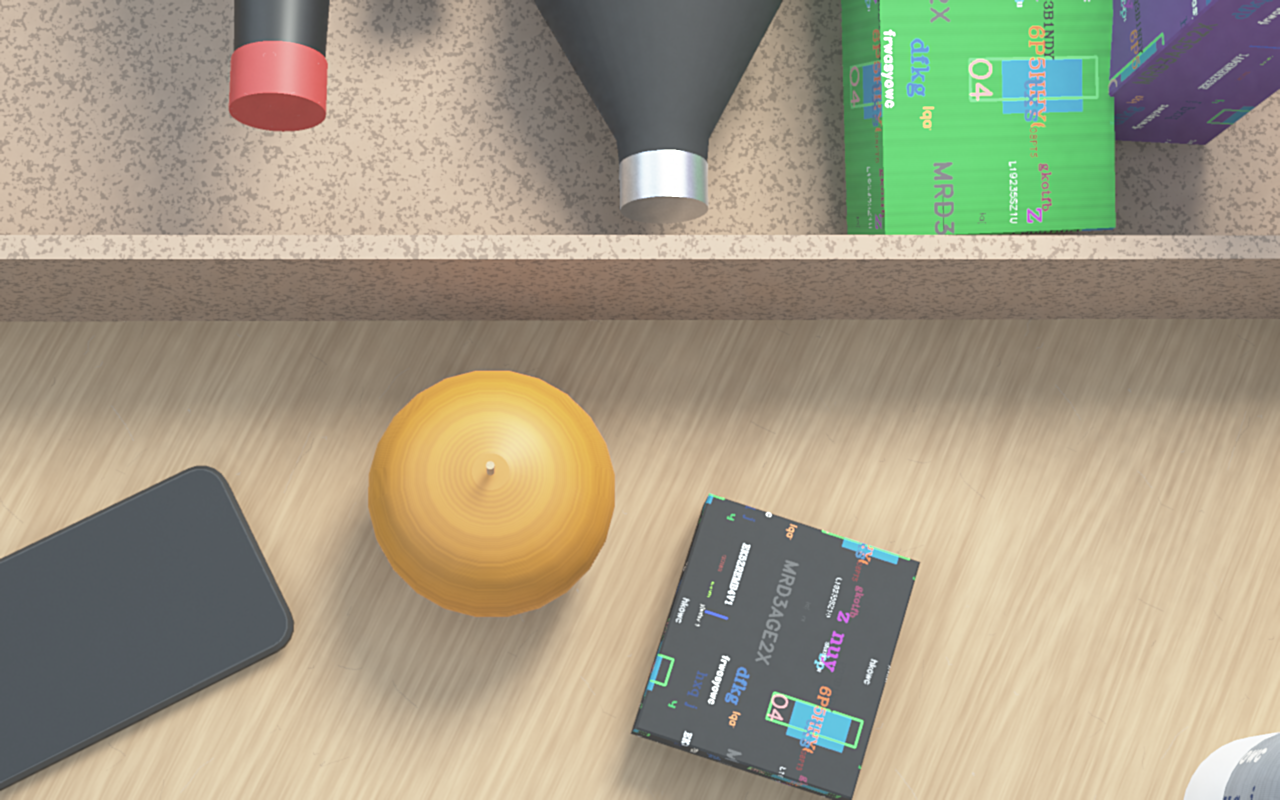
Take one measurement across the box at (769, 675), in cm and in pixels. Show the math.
Real span ~ 8.5 cm
Endpoints: (740, 769), (816, 528)
Apparent span = sqrt((816 - 740)**2 + (769 - 528)**2) = 253 px
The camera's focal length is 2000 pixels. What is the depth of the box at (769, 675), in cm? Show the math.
Depth = focal length * real span / apparent span = 2000 * 8.5 / 253 = 67.2 cm
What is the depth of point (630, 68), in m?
0.665
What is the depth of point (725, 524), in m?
0.675
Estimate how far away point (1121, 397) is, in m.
0.721
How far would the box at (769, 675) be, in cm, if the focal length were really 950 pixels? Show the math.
Depth = focal length * real span / apparent span = 950 * 8.5 / 253 = 31.9 cm
